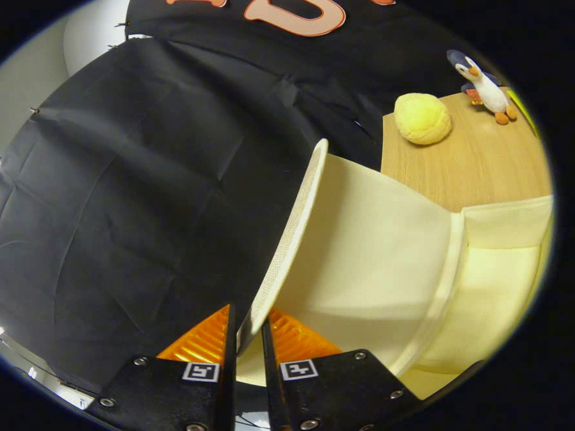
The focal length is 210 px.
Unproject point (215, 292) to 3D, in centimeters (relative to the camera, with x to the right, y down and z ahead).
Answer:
(-22.3, 28.8, 61.7)

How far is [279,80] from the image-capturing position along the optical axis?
735mm

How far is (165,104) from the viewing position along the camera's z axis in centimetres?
57.2

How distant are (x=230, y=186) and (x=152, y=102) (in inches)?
18.81

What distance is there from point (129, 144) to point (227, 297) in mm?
673

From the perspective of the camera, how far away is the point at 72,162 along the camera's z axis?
403mm

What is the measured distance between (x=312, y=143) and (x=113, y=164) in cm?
78.3

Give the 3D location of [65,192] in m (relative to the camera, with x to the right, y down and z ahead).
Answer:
(-0.690, -0.093, 0.389)

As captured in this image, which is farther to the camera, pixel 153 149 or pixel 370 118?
pixel 370 118

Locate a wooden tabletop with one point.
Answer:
[470,166]

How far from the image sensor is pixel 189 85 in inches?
23.89

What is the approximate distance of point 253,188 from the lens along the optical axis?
0.709 meters

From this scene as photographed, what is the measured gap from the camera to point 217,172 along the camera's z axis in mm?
653

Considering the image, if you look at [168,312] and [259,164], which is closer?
[168,312]

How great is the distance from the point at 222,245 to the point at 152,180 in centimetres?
32.6

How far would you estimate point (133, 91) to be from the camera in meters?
0.505

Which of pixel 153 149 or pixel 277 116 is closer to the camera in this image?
pixel 153 149

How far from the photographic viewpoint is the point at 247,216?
692 mm
